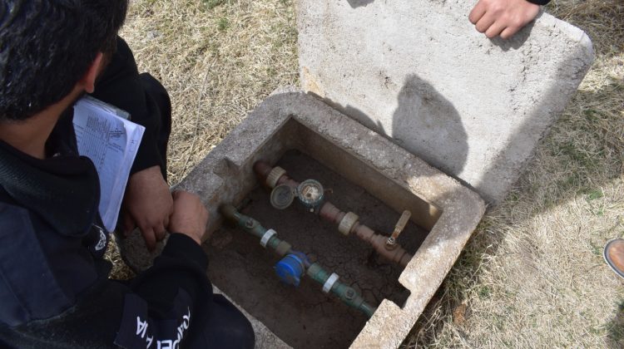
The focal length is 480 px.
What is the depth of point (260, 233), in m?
2.16
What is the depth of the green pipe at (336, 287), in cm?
199.2
